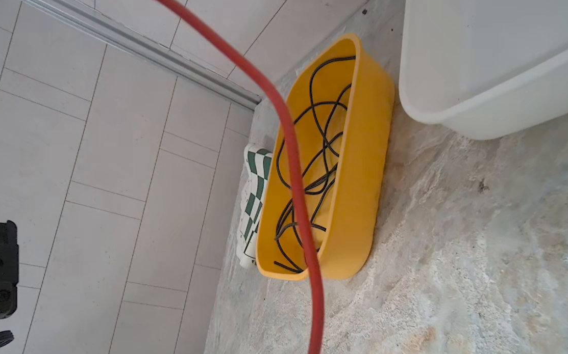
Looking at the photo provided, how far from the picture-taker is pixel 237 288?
626mm

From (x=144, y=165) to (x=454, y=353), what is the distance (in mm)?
710

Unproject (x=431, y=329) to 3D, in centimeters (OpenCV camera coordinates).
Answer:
(11.5, 11.1, 24.2)

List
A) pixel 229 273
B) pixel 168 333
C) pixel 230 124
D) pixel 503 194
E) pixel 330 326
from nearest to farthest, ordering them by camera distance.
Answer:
1. pixel 503 194
2. pixel 330 326
3. pixel 229 273
4. pixel 168 333
5. pixel 230 124

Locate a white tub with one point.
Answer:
(545, 51)

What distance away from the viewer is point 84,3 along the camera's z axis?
0.747m

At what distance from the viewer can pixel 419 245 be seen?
282 mm

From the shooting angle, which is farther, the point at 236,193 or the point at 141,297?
the point at 236,193

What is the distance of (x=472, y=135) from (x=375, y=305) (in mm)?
162

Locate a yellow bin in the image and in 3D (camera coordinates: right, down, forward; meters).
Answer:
(365,194), at (0.078, 0.017, 0.327)

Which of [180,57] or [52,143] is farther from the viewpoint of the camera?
[180,57]

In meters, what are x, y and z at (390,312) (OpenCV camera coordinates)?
(0.095, 0.114, 0.285)

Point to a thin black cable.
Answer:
(321, 145)

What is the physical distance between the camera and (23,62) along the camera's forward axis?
729mm

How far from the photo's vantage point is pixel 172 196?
0.792 meters

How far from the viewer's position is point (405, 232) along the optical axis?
0.986ft

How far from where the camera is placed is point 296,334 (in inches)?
16.04

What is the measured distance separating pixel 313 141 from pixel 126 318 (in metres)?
0.531

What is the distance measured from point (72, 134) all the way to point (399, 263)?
68.5cm

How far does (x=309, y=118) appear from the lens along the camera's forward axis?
486 millimetres
